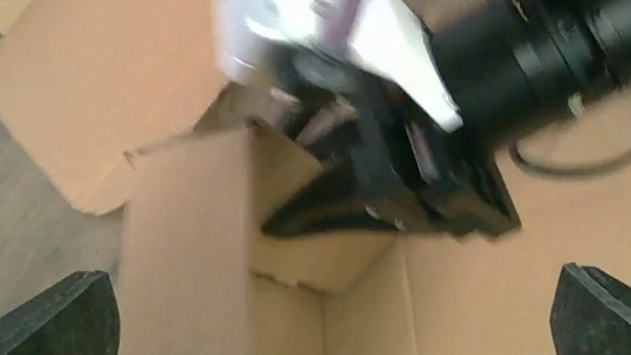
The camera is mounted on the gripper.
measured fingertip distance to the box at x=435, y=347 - 26 centimeters
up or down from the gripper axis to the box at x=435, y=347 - down
